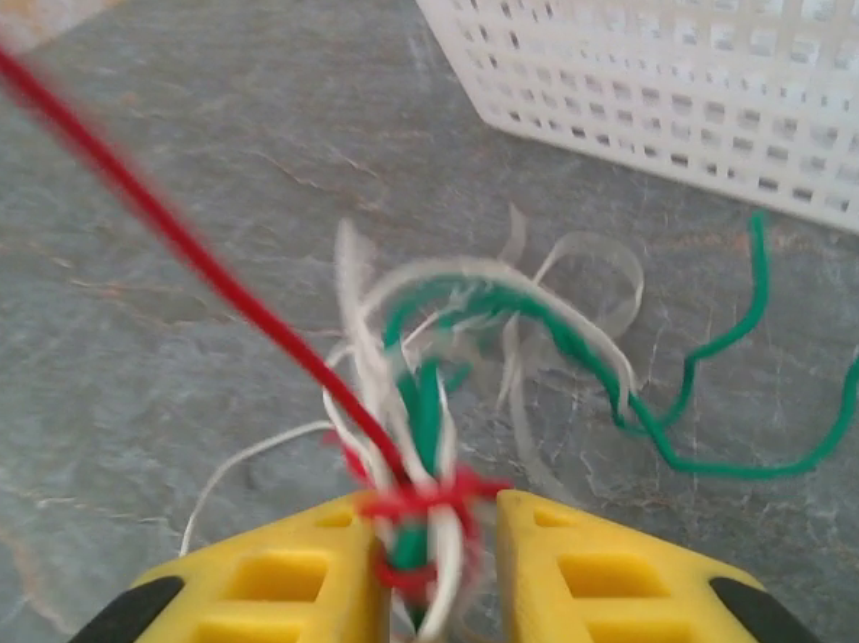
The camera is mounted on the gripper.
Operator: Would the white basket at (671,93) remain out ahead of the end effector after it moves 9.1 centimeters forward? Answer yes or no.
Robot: Yes.
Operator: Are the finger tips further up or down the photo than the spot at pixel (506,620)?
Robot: Up.
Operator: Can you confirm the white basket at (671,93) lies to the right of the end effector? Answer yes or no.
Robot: Yes.
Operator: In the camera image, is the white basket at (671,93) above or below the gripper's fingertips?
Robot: Above.
